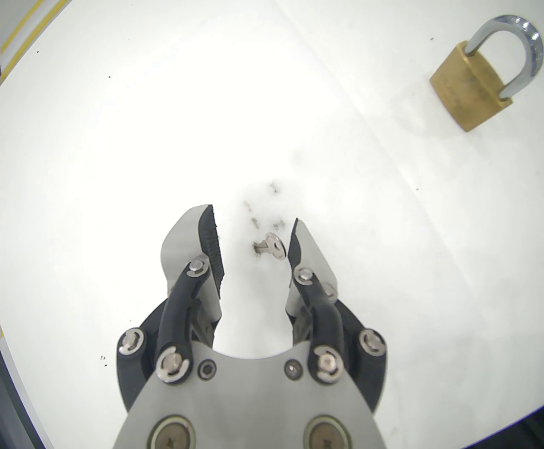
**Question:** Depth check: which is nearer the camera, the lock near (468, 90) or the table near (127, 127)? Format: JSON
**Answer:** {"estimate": "lock"}

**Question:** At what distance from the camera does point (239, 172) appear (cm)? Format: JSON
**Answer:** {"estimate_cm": 16.2}

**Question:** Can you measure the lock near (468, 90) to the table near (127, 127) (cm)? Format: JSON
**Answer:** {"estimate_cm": 26.0}

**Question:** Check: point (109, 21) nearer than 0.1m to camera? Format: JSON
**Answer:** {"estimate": false}

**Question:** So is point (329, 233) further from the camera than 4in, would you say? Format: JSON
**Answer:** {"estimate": true}

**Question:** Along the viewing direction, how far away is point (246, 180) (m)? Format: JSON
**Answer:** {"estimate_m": 0.160}

